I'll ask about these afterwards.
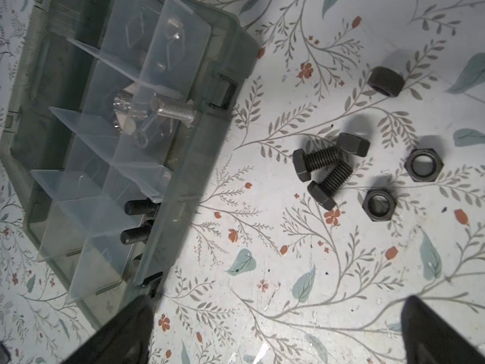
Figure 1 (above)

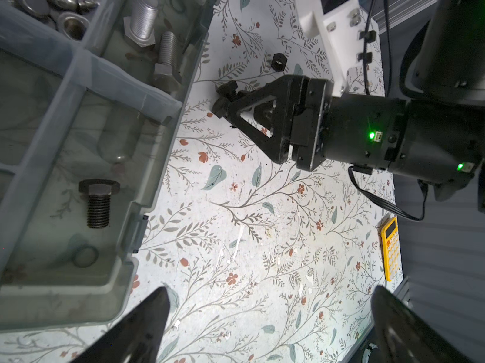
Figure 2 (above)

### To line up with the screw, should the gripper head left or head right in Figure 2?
left

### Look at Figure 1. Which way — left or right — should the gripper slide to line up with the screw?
right

